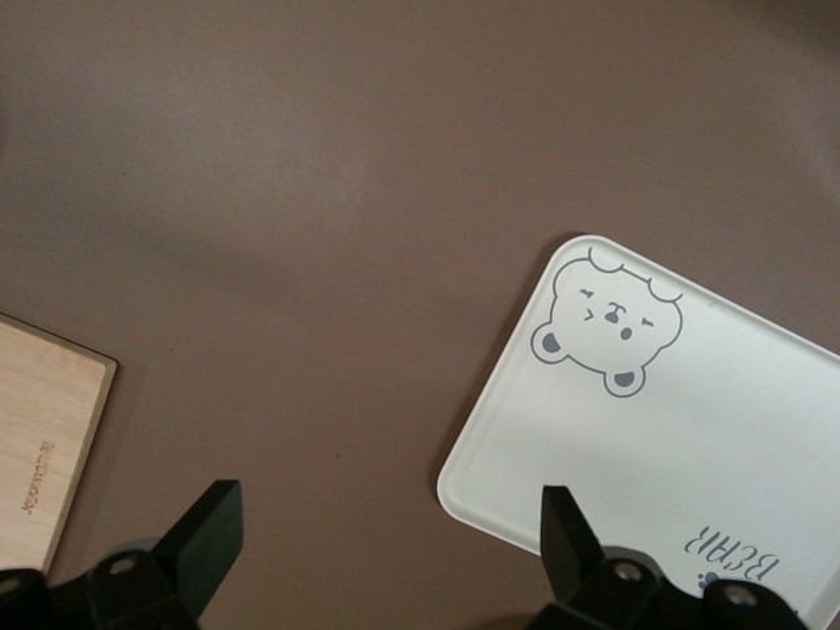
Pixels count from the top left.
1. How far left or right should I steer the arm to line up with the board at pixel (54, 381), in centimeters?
Estimate: 29.7 centimeters left.
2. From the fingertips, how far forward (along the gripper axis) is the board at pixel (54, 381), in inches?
Roughly 10.0 inches ahead of the tips.
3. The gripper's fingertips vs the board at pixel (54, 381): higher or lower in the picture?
The gripper's fingertips are lower in the picture.
